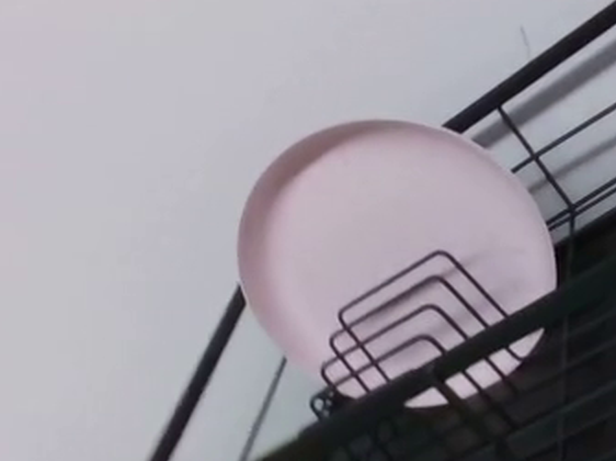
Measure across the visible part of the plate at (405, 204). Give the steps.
Physical size: about 17.6 cm
Edges: (256, 313), (505, 170)
Apparent size = sqrt((505 - 256)^2 + (313 - 170)^2) = 287 px
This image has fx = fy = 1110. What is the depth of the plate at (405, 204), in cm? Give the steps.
Depth = focal length * physical size / apparent size = 1110 * 17.6 / 287 = 68.1 cm
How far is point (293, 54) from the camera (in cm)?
69.2
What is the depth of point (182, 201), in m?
0.753
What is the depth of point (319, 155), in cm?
63.9
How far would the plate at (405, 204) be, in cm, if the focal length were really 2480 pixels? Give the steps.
Depth = focal length * physical size / apparent size = 2480 * 17.6 / 287 = 152.1 cm
